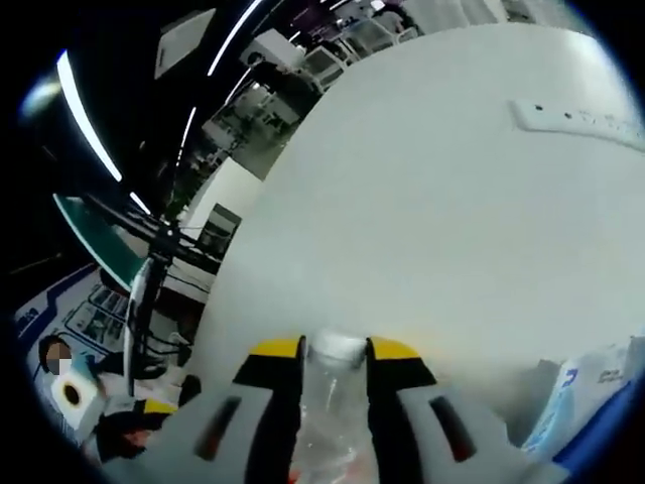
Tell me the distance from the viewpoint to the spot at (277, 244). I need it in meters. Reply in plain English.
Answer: Measured from the camera, the spot at (277, 244) is 0.262 metres away.
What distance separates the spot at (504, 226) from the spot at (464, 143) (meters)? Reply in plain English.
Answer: The spot at (504, 226) and the spot at (464, 143) are 0.090 metres apart.
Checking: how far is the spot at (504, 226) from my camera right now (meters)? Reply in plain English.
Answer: The spot at (504, 226) is at a depth of 0.100 metres.
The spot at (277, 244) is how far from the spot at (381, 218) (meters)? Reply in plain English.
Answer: The spot at (277, 244) lies at a distance from the spot at (381, 218) of about 0.144 metres.
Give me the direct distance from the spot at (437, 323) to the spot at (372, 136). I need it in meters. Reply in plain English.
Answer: Going straight from the spot at (437, 323) to the spot at (372, 136) covers 0.226 metres.
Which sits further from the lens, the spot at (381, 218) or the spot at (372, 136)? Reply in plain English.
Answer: Seen from the camera, of the spot at (372, 136) and the spot at (381, 218) the further one is the spot at (372, 136).
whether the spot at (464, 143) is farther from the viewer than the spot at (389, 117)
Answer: No.
